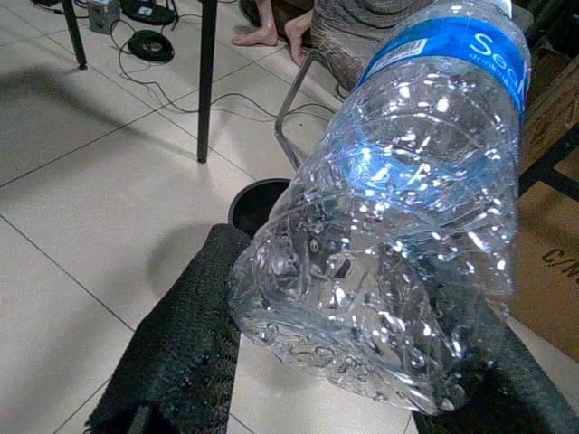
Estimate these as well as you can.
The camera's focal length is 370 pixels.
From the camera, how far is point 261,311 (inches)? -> about 2.7 inches
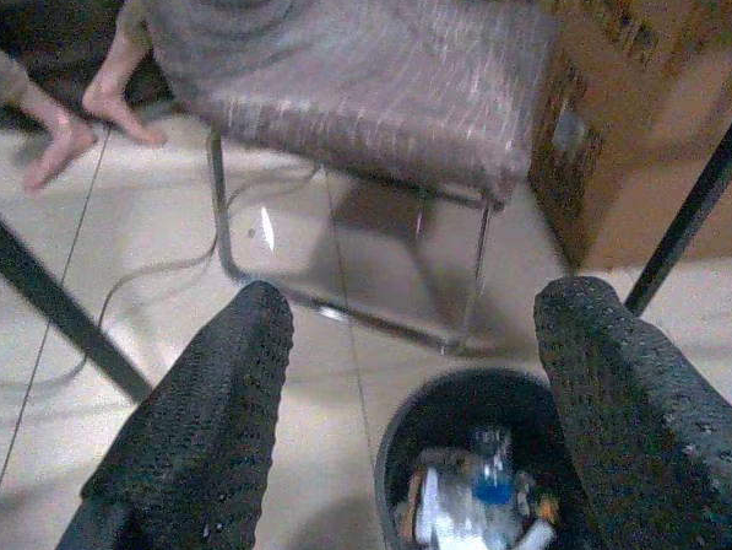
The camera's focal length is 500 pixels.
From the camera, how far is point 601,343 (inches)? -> about 3.0 inches
